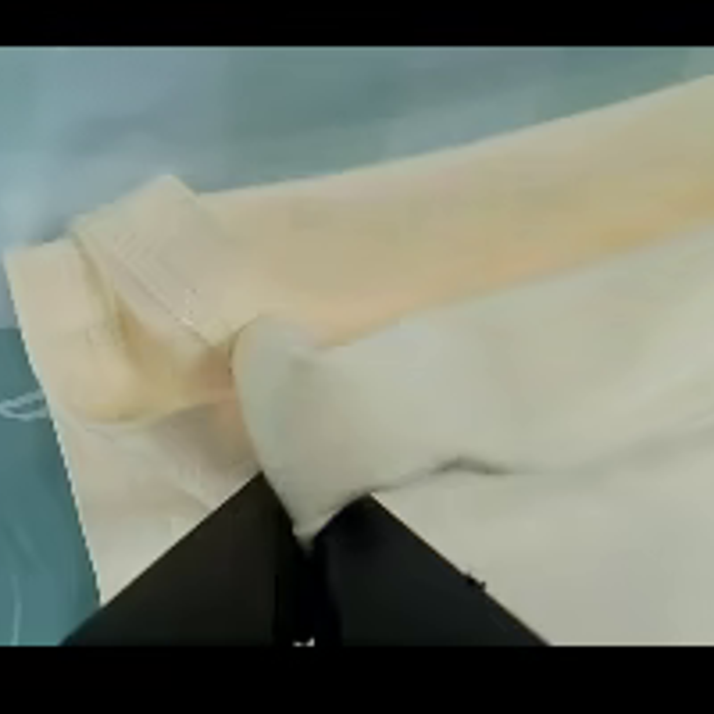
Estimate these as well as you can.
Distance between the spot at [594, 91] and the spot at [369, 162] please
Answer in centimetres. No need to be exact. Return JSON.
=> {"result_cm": 6}
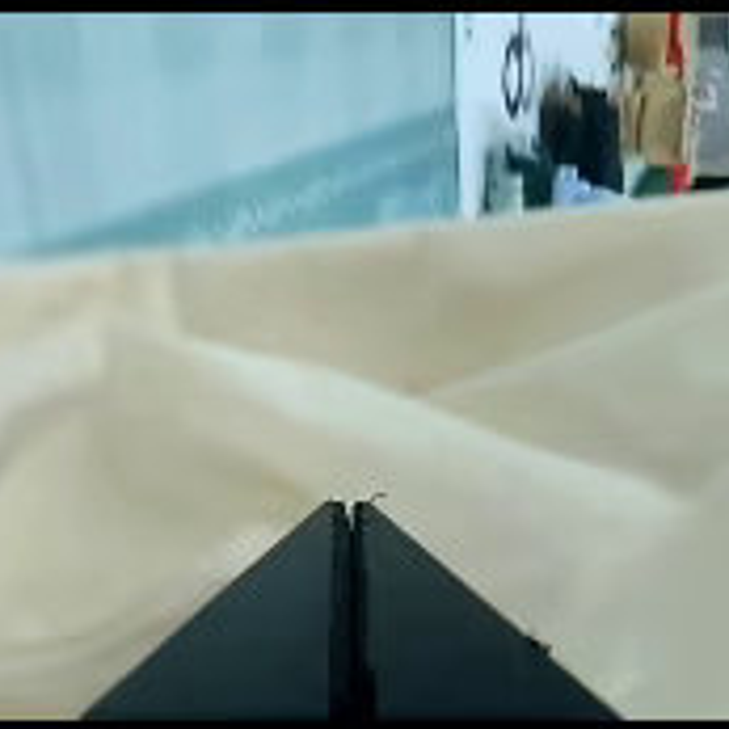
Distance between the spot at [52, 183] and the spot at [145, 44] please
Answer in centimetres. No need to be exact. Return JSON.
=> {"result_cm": 6}
